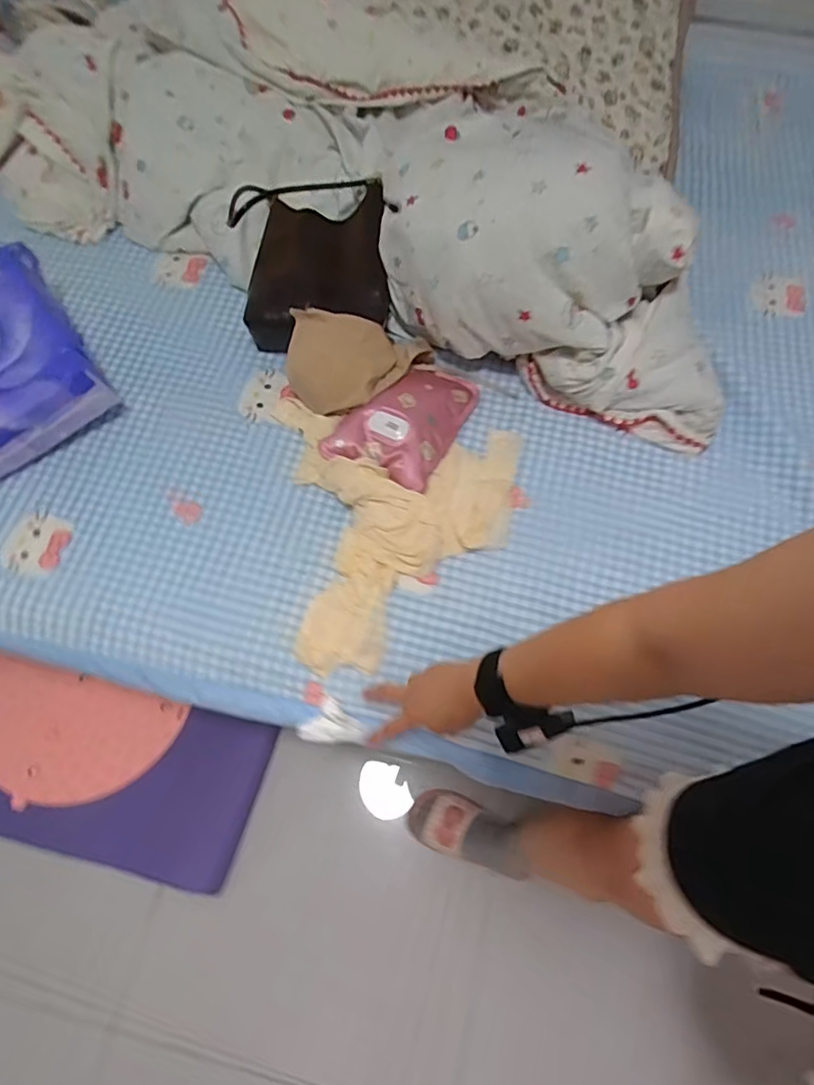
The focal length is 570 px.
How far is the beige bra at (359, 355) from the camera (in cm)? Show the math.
Endpoints: (286, 354), (431, 354)
True span ~ 23.1 cm
Span in the image = 431 - 286 = 145 px
Depth = focal length * true span / span in the image = 570 * 23.1 / 145 = 90.8 cm
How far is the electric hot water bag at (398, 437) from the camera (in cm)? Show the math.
Endpoints: (456, 376), (393, 481)
True span ~ 19.0 cm
Span in the image = sqrt((456 - 393)**2 + (481 - 376)**2) = 122 px
Depth = focal length * true span / span in the image = 570 * 19.0 / 122 = 88.8 cm
